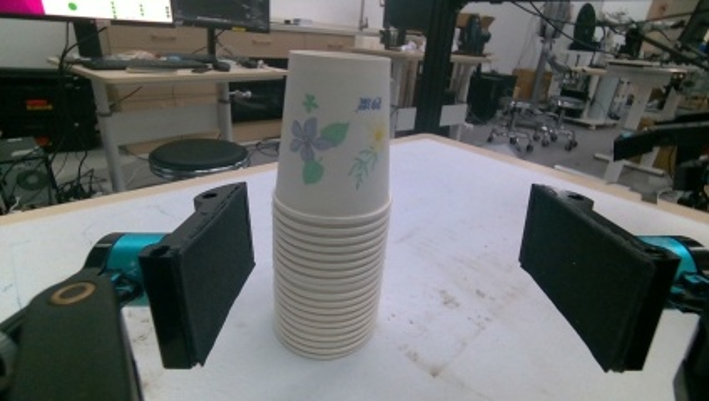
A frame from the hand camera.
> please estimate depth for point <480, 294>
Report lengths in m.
Maybe 0.302 m.
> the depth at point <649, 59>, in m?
I'd say 1.379 m.
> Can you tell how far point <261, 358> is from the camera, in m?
Roughly 0.228 m.
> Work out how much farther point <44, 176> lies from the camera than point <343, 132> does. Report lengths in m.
Roughly 1.148 m farther from the camera.
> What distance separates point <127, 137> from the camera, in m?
It's roughly 1.683 m from the lens.
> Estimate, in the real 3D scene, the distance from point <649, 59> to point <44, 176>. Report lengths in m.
Approximately 2.319 m.
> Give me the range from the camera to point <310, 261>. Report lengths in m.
I'd say 0.203 m.
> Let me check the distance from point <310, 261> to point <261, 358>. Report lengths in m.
My estimate is 0.078 m.
